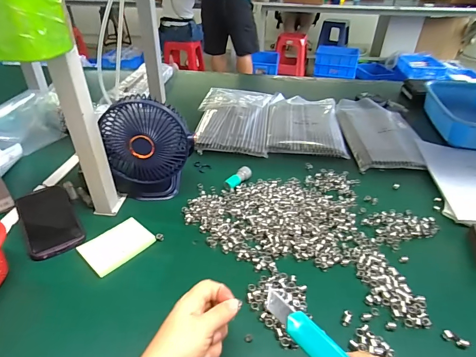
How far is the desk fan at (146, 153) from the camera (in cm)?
55.3
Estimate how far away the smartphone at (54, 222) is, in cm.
53.4
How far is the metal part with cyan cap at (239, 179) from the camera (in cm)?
62.7
